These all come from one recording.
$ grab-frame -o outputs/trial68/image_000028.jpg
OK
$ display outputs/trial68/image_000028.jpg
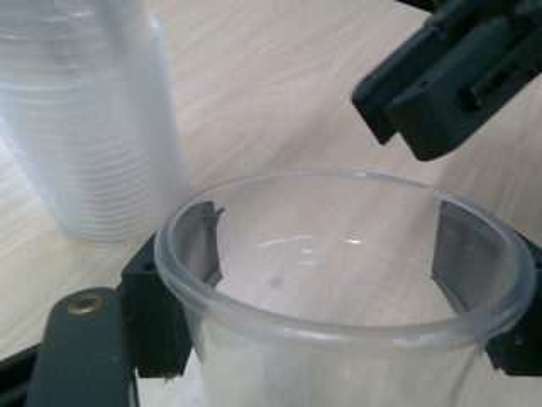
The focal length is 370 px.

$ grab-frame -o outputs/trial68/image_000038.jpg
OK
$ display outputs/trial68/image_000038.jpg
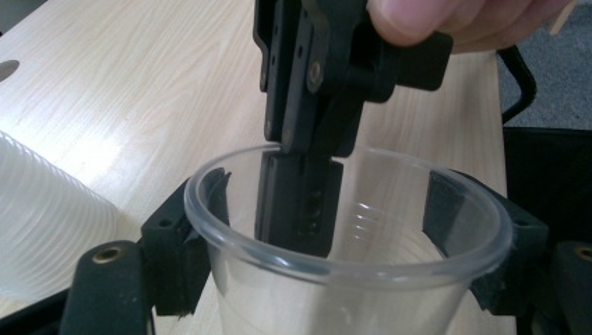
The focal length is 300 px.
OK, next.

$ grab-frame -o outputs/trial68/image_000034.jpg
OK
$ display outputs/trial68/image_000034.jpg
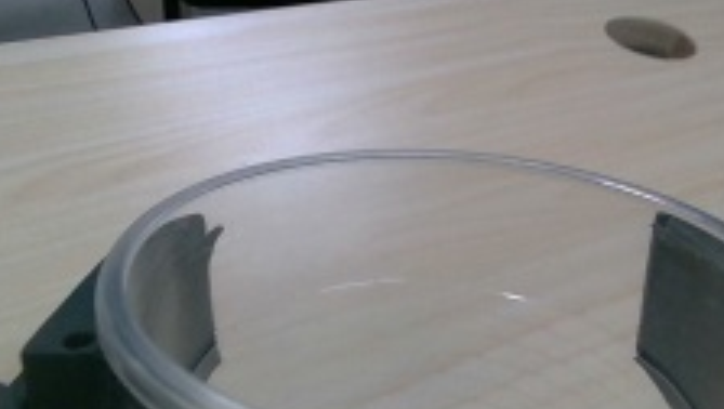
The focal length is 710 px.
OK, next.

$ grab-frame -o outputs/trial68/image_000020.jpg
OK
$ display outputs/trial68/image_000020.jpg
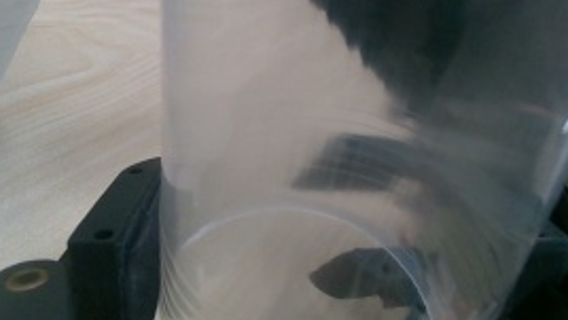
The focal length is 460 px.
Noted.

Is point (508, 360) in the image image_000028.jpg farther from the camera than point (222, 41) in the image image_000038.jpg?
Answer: no
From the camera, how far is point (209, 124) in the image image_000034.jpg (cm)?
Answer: 28.0cm
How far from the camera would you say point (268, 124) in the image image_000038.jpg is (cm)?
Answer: 11.8cm
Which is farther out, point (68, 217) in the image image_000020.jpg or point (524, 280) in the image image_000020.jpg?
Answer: point (68, 217) in the image image_000020.jpg
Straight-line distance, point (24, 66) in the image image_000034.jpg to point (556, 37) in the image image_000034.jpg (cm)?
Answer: 25.9cm
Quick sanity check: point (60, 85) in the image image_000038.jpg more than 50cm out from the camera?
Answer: no
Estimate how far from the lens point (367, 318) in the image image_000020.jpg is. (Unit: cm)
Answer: 7.5cm
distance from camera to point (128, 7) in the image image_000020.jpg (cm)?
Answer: 27.3cm
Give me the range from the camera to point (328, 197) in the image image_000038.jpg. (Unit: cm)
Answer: 9.6cm
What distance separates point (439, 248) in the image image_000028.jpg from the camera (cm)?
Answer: 11.1cm
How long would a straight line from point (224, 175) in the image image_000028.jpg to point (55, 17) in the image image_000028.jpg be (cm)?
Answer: 12.6cm
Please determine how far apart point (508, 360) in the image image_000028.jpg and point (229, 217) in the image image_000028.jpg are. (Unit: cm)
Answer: 8.6cm
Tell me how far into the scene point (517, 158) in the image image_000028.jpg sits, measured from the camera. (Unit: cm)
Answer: 25.9cm
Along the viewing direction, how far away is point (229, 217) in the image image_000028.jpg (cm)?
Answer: 12.4cm
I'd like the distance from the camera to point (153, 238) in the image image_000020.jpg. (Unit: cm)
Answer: 8.1cm
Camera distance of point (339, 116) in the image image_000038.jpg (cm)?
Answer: 7.6cm
